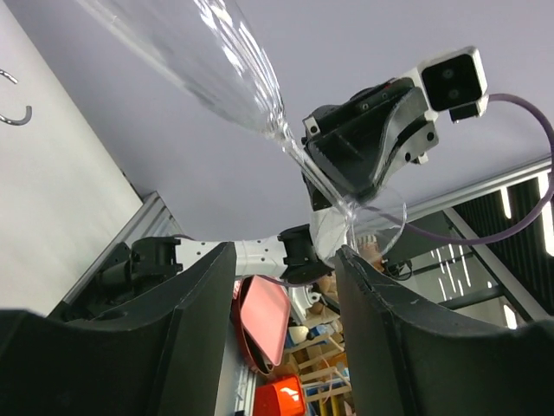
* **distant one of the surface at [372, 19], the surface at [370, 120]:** The surface at [372, 19]
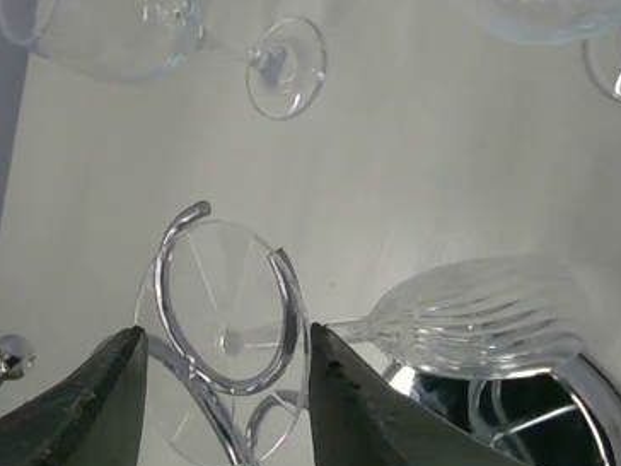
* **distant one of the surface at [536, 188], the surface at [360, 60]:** The surface at [360, 60]
